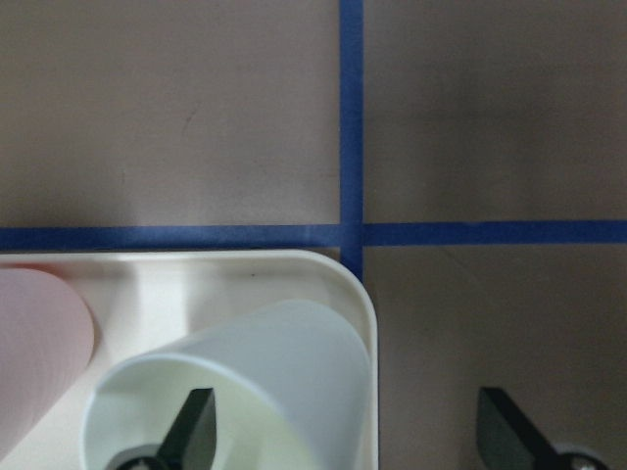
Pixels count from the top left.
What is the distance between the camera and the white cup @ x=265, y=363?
0.153 m
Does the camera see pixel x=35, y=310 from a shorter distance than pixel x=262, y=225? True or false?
true
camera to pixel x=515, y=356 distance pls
0.201 m
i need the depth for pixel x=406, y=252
0.199 m
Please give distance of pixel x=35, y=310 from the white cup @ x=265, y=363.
0.087 m
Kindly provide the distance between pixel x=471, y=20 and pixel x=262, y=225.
0.124 m
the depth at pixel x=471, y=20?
0.190 m
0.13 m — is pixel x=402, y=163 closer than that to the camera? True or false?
false
